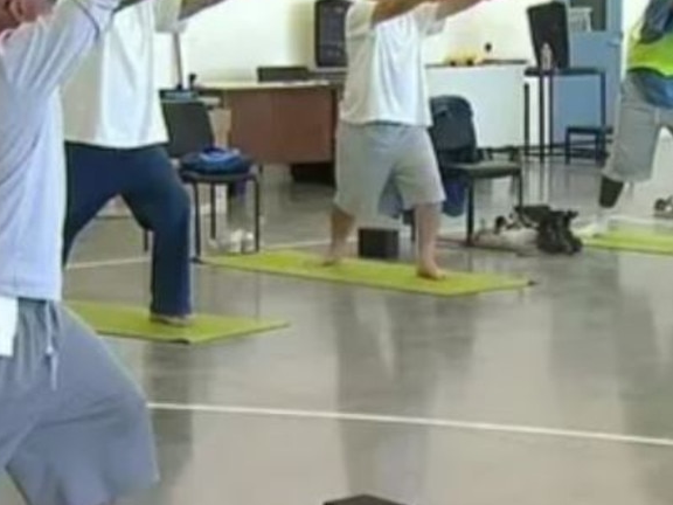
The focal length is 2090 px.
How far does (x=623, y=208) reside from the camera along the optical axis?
13.9m

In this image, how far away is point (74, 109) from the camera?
8264 mm

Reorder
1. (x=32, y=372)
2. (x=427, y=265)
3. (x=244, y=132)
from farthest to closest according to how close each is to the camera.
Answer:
(x=244, y=132), (x=427, y=265), (x=32, y=372)

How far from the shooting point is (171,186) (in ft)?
27.8

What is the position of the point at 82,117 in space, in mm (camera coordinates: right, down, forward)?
(-1003, -533, 8249)

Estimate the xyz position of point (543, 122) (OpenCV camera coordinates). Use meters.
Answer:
(1.82, -1.14, 18.24)

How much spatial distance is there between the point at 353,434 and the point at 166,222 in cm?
196

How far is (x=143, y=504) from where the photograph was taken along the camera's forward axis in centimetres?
589

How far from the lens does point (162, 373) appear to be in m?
7.97

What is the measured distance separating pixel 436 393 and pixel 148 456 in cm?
291

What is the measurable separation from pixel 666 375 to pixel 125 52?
247 centimetres

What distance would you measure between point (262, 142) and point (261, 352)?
23.4ft

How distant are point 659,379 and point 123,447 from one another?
3.52m

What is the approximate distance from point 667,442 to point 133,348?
103 inches

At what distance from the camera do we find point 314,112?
51.8 feet

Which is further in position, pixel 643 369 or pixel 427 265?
pixel 427 265

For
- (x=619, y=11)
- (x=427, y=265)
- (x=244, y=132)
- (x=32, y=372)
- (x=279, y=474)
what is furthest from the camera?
(x=619, y=11)

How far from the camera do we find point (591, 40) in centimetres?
1887

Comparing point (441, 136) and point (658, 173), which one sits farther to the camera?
point (658, 173)

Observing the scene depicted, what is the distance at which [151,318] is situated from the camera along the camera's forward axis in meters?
9.06

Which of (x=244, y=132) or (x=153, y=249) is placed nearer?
(x=153, y=249)

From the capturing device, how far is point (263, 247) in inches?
477

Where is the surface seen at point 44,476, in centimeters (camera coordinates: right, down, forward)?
(-65, 50, 465)
